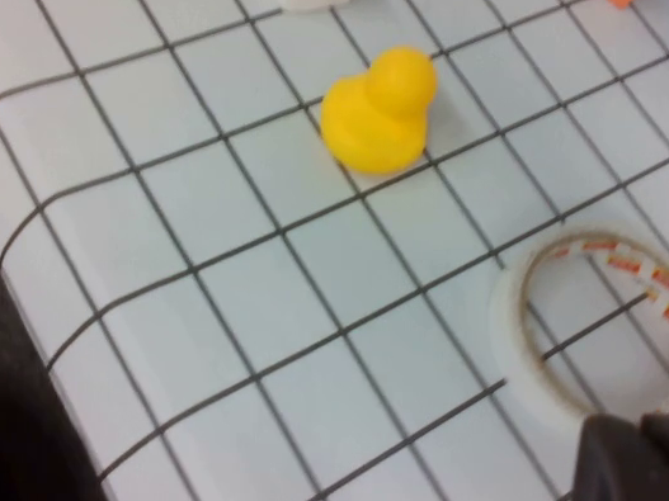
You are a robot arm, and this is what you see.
From where the picture was taken, the white tape roll @ [512, 316] is about 0.31 m away.
From the viewpoint of this photo, point [535, 237] is 0.35 m away.
Point [265, 23] has a depth from the camera of 0.35 m.
